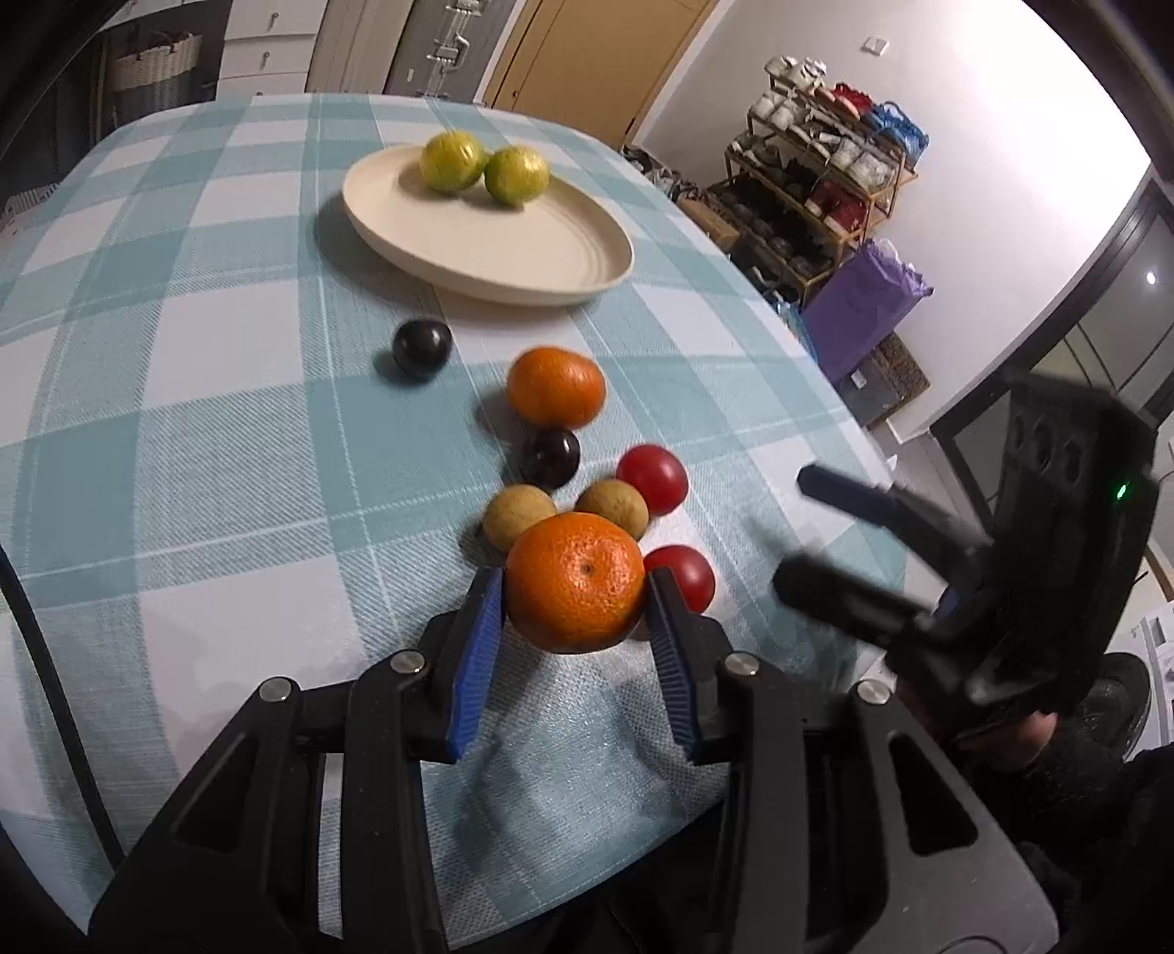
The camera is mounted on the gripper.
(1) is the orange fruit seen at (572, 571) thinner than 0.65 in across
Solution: Nope.
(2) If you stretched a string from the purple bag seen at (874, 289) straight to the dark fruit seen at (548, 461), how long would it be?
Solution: The vector from the purple bag seen at (874, 289) to the dark fruit seen at (548, 461) has a length of 59.2 in.
